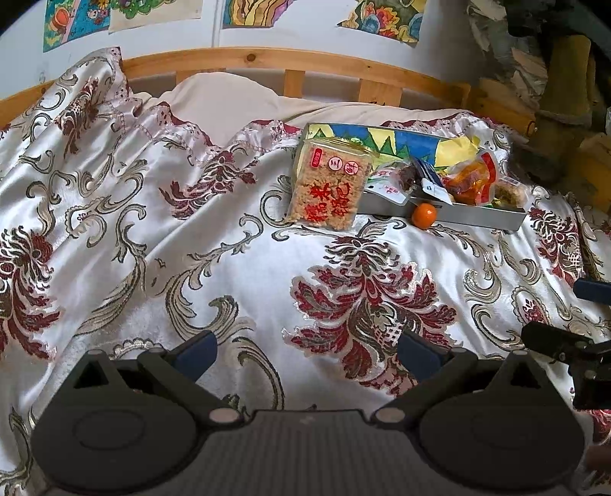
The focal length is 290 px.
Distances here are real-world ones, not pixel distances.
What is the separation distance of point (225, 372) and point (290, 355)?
50mm

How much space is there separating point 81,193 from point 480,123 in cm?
75.9

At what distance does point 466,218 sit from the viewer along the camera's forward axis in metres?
0.341

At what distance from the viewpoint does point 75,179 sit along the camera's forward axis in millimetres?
280

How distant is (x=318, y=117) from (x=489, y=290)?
0.456m

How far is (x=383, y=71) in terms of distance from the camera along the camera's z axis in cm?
56.9

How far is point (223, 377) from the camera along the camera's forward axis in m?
0.168

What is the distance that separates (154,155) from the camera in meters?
0.328

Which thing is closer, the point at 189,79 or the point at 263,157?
the point at 263,157

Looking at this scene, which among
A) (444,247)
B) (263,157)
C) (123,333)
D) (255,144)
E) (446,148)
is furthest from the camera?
(446,148)

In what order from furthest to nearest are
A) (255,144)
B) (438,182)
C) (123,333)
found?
1. (255,144)
2. (438,182)
3. (123,333)

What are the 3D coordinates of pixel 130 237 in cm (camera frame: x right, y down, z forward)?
(-16.4, -2.6, 22.4)

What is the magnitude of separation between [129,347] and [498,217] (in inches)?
17.51

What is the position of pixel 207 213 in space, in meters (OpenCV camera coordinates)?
(-0.105, -0.055, 0.278)

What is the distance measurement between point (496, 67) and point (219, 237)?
0.800m

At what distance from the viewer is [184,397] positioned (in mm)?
64

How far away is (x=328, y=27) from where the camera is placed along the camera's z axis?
52.6cm

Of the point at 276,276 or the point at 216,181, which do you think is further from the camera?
the point at 216,181

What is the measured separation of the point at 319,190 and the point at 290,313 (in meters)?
0.155

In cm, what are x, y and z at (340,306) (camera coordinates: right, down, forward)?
(2.7, 3.4, 23.3)

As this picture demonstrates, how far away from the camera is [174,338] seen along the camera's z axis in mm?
181

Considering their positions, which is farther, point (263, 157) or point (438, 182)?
point (263, 157)

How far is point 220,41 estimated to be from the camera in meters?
0.505
